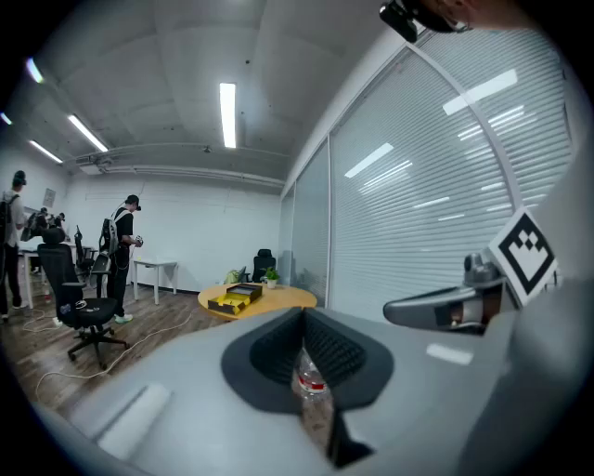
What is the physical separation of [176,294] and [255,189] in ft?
10.22

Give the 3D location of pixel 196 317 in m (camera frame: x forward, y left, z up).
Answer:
(1.681, 1.592, -1.250)

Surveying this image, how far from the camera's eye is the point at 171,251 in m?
2.53

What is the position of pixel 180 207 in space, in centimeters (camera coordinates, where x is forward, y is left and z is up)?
(269.3, 283.0, 67.4)

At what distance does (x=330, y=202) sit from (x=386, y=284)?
78.5cm

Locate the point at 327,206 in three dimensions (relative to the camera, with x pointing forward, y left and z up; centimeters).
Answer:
(125.3, -24.9, 26.9)

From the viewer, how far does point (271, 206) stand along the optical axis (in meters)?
3.43

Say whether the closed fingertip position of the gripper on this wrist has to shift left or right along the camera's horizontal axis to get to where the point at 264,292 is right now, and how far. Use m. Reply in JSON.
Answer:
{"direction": "left", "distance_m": 0.342}

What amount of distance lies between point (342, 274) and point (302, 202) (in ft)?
4.06

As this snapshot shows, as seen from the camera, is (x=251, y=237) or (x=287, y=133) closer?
(x=287, y=133)

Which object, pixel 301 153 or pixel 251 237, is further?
pixel 251 237

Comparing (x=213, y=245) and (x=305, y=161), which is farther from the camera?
(x=213, y=245)

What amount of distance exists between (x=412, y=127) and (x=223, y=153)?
3.59m

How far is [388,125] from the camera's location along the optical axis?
0.63m

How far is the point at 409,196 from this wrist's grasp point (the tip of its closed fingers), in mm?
710

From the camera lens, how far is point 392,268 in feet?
2.00

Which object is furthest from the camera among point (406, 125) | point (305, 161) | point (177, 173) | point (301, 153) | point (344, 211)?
point (177, 173)

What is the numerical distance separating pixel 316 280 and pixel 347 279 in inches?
18.13

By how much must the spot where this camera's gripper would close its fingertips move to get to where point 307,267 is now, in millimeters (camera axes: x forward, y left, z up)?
(1415, -77, -291)

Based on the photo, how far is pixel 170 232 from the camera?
2559 mm

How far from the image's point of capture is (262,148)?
3.02 metres

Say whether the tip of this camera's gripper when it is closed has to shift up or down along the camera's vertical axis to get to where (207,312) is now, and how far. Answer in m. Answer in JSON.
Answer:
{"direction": "down", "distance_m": 0.424}

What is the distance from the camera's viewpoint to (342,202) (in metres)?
1.05

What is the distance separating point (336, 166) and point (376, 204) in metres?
0.62

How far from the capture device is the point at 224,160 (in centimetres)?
292.9

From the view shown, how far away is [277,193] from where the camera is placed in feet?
11.60

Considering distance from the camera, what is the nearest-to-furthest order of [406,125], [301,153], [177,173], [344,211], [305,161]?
[406,125] < [344,211] < [305,161] < [301,153] < [177,173]
